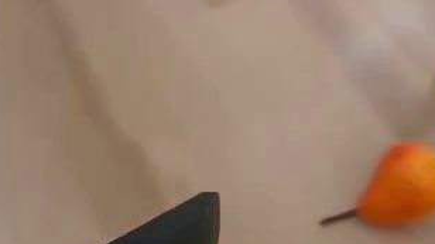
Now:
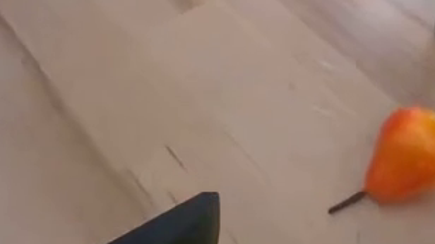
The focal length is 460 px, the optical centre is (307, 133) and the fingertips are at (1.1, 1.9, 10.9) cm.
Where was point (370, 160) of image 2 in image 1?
[367, 183]
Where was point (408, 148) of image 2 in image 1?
[405, 179]
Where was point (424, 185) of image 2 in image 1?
[413, 215]
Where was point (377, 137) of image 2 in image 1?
[377, 164]
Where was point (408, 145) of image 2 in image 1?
[405, 177]
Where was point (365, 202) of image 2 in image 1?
[354, 221]
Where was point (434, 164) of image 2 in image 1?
[425, 197]
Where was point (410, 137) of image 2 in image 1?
[408, 169]
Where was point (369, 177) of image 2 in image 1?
[363, 198]
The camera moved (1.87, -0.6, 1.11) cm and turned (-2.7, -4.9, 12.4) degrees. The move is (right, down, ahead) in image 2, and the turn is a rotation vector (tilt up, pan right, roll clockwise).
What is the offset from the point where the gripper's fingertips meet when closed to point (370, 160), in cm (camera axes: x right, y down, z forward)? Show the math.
Same point in image 1: (367, 183)
Lens distortion: small
Corrected for the turn = (367, 183) rotated by (2.7, 4.9, -12.4) degrees = (414, 143)
Parallax in x = 414 - 370 = 44 px
Pixels from centre = 414 - 307 = 107 px
Depth = (focal length × move right - pixels from centre × move ahead) / parallax = (460 × 1.87 - 107 × 1.11) / 44 = (860.2 - 118.77) / 44 = 741.43 / 44 = 16.9 cm
Right of the camera = (x - centre x) × depth / focal length = (370 - 307) × 16.9 / 460 = 2.3 cm
Down from the camera = (y - centre y) × depth / focal length = (160 - 133) × 16.9 / 460 = 1.0 cm
From the fingertips = (right, down, depth) - fingertips = (2.3, 1.0, 16.9) - (1.1, 1.9, 10.9) = (1.2, -0.9, 6.0) cm
Would closing now pinch that exact spot? no
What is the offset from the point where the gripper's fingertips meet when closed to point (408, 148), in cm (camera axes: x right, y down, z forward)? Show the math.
Same point in image 1: (405, 179)
Lens distortion: small
Corrected for the turn = (405, 179) rotated by (2.7, 4.9, -12.4) degrees = (452, 131)
Parallax in x = 452 - 408 = 44 px
Pixels from centre = 452 - 307 = 145 px
Depth = (focal length × move right - pixels from centre × move ahead) / parallax = (460 × 1.87 - 145 × 1.11) / 44 = (860.2 - 160.95) / 44 = 699.25 / 44 = 15.9 cm
Right of the camera = (x - centre x) × depth / focal length = (408 - 307) × 15.9 / 460 = 3.5 cm
Down from the camera = (y - centre y) × depth / focal length = (148 - 133) × 15.9 / 460 = 0.5 cm
From the fingertips = (right, down, depth) - fingertips = (3.5, 0.5, 15.9) - (1.1, 1.9, 10.9) = (2.4, -1.4, 5.0) cm
Would closing now pinch that exact spot? no
